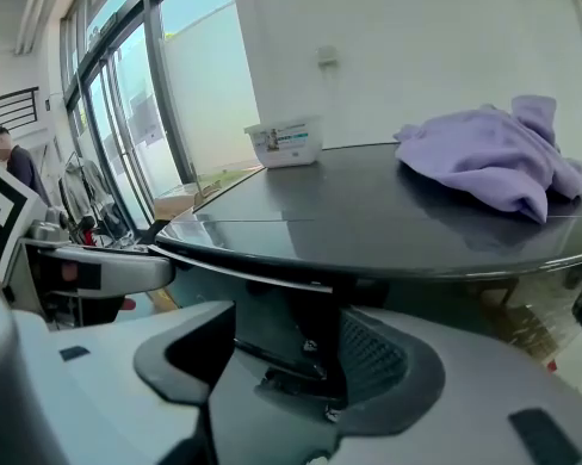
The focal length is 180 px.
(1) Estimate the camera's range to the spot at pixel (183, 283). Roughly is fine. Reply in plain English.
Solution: Depth: 130 mm.
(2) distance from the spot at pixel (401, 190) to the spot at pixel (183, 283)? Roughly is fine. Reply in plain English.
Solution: 194 mm
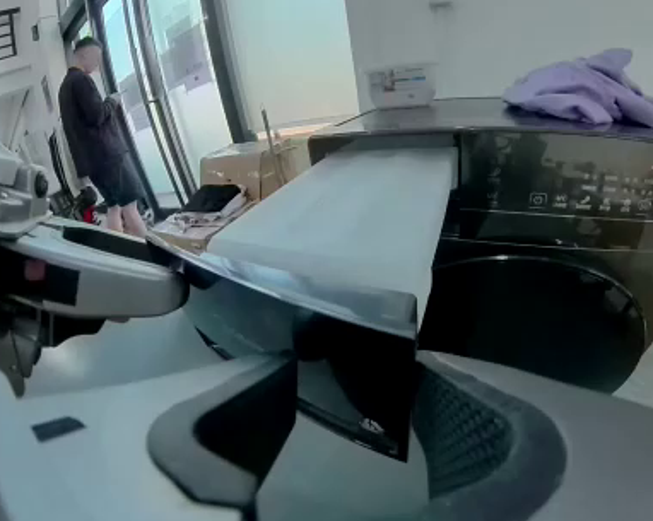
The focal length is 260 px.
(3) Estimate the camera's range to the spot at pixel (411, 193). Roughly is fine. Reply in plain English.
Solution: Depth: 160 mm.
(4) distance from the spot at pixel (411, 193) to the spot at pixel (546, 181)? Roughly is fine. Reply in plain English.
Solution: 175 mm
